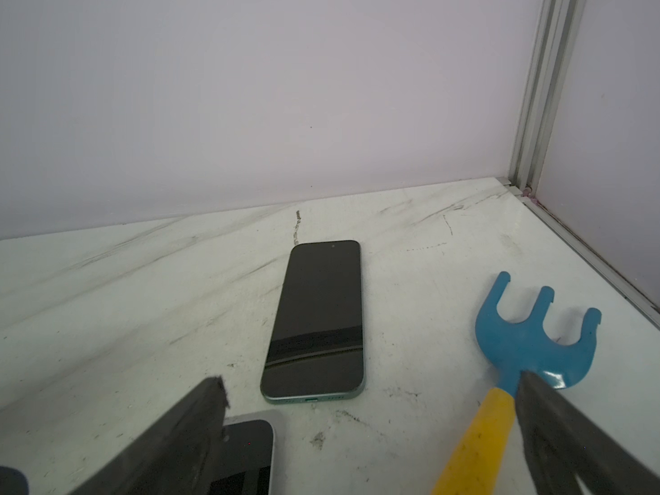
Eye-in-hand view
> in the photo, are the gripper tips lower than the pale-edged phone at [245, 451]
No.
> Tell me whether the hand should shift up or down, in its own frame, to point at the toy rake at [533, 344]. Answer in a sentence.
For pointing at the toy rake at [533, 344], the required vertical shift in the tool frame is down.
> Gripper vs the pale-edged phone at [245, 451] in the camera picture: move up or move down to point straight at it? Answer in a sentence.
In the camera picture, the vertical way to aim at the pale-edged phone at [245, 451] is down.
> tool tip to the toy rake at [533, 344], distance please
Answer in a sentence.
The toy rake at [533, 344] sits 6 in from the gripper's fingertips.
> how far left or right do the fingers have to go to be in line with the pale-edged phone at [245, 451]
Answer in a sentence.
The left/right displacement of the pale-edged phone at [245, 451] relative to the tool tip is 3 in left.
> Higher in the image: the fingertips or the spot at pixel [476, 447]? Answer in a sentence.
The fingertips are higher in the image.
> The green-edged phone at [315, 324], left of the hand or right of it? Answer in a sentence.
With the gripper as reference, the green-edged phone at [315, 324] sits to the left.
